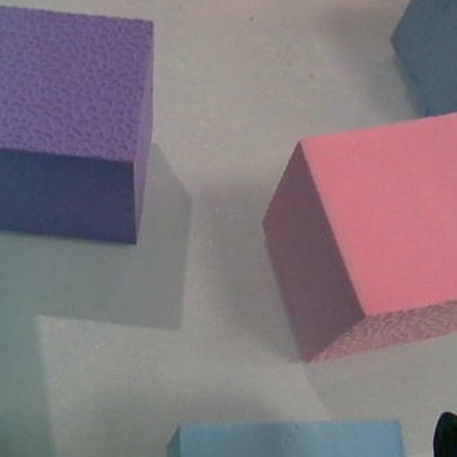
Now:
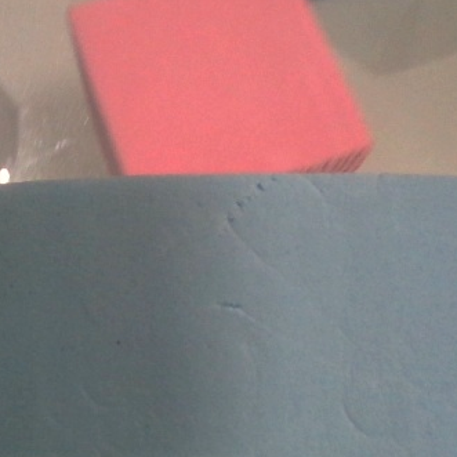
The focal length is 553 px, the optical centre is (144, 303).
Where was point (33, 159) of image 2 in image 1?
[204, 243]
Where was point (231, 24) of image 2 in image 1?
[434, 168]
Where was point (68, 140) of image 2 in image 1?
[235, 230]
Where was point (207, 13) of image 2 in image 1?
[415, 157]
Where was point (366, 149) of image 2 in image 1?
out of view
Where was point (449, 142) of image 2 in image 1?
out of view
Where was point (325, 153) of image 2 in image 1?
out of view
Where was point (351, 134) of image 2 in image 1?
out of view
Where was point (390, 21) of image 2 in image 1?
out of view
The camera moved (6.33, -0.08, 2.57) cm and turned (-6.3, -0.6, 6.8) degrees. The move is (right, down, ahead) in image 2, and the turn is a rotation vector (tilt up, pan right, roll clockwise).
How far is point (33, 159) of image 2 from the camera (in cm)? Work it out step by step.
Match in image 1: (204, 243)
Lens distortion: small
Without the rotation = (204, 243) rotated by (6.3, 0.6, -6.8) degrees = (200, 173)
Disparity in x = 200 - 33 = 167 px
Pixels from centre = 200 - 144 = 56 px
Depth = (focal length * move right - pixels from centre * move ahead) / disparity = (553 * 6.33 - 56 * 2.57) / 167 = (3500.49 - 143.92) / 167 = 3356.57 / 167 = 20.1 cm
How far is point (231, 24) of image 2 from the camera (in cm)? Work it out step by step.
Match in image 1: (434, 168)
Lens distortion: small
Without the rotation = (434, 168) rotated by (6.3, 0.6, -6.8) degrees = (430, 65)
Disparity in x = 430 - 231 = 199 px
Pixels from centre = 430 - 144 = 286 px
Depth = (focal length * move right - pixels from centre * move ahead) / disparity = (553 * 6.33 - 286 * 2.57) / 199 = (3500.49 - 735.02) / 199 = 2765.47 / 199 = 13.9 cm
